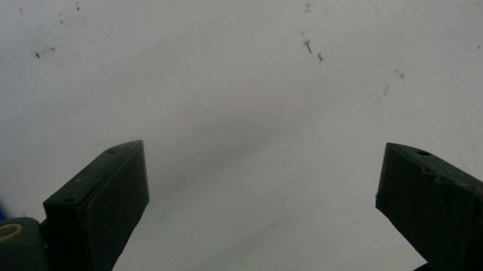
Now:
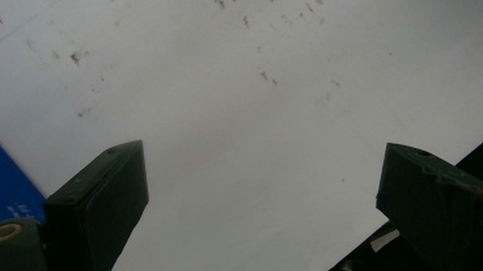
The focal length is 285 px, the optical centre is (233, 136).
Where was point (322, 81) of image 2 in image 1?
[382, 69]
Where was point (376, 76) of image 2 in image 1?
[452, 75]
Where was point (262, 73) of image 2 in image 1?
[305, 43]
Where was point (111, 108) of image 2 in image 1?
[86, 52]
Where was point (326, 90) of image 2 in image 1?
[385, 82]
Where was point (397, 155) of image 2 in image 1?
on the gripper
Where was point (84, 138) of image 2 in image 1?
[40, 89]
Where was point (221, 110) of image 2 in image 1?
[241, 84]
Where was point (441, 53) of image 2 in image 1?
out of view
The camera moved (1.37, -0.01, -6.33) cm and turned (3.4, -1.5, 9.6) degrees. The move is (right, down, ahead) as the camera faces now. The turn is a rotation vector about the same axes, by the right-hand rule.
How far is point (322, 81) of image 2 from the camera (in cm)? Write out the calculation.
Same point in image 1: (382, 69)
Lens distortion: small
Without the rotation = (382, 69) rotated by (-3.4, 1.5, -9.6) degrees = (377, 61)
Shift in x = 377 - 322 = 55 px
Pixels from centre = 377 - 233 = 144 px
Depth = (focal length · move right - pixels from centre · move ahead) / shift = (285 · 1.37 - 144 · (-6.33)) / 55 = (390.45 - (-911.52)) / 55 = 1301.97 / 55 = 23.7 cm
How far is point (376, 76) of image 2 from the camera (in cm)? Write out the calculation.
Same point in image 1: (452, 75)
Lens distortion: small
Without the rotation = (452, 75) rotated by (-3.4, 1.5, -9.6) degrees = (449, 55)
Shift in x = 449 - 376 = 73 px
Pixels from centre = 449 - 233 = 216 px
Depth = (focal length · move right - pixels from centre · move ahead) / shift = (285 · 1.37 - 216 · (-6.33)) / 73 = (390.45 - (-1367.28)) / 73 = 1757.73 / 73 = 24.1 cm
